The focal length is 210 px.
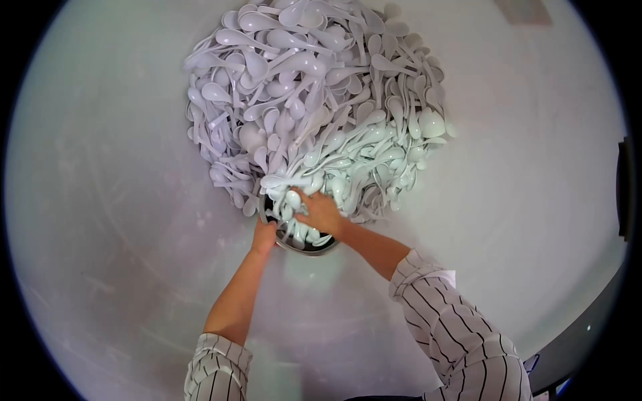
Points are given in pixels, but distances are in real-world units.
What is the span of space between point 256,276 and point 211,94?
37.4 centimetres

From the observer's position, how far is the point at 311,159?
0.502 metres

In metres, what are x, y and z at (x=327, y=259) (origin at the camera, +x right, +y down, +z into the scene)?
(0.026, 0.210, 0.596)

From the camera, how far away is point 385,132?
1.612 feet

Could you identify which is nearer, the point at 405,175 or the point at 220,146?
the point at 220,146

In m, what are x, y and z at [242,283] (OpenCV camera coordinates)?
(-0.139, 0.170, 0.329)

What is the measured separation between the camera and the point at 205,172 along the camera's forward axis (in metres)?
0.484

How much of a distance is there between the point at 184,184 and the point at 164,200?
0.069 metres

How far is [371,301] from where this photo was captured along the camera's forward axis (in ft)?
1.561

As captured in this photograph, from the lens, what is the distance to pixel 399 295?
0.881ft

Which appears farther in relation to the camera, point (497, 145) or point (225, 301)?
point (497, 145)

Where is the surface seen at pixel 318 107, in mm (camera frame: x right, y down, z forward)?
(-1, -173, 409)

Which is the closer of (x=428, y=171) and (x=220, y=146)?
(x=220, y=146)

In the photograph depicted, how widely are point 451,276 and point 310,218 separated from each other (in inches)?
12.99

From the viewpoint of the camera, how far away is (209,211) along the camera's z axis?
0.468 meters

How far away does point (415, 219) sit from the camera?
0.536 m

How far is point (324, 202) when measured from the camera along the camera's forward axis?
1.582 ft

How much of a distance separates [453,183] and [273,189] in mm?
453

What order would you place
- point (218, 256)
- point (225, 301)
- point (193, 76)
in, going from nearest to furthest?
point (225, 301)
point (193, 76)
point (218, 256)

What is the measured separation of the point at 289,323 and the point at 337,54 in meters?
0.607

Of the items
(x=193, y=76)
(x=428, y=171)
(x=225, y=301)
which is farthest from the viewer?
(x=428, y=171)

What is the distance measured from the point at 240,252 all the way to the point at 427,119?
1.981ft

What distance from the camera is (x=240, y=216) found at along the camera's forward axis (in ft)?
1.838
